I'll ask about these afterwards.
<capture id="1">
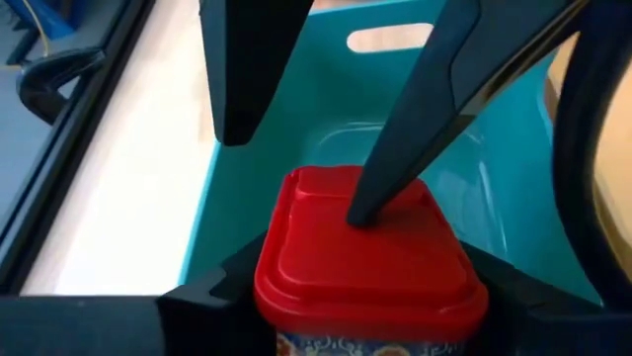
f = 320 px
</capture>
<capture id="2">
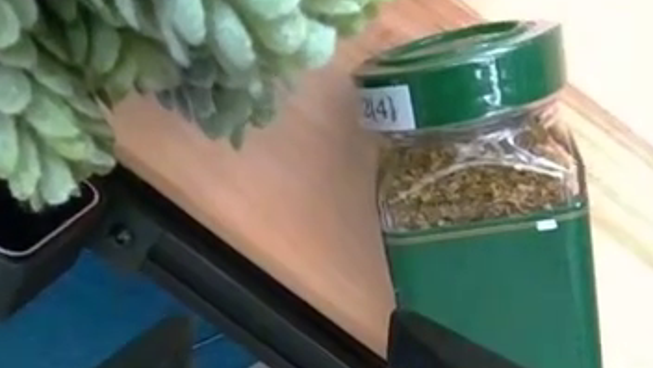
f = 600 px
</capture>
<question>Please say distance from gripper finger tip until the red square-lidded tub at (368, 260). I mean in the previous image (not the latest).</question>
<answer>Approximately 44 millimetres.</answer>
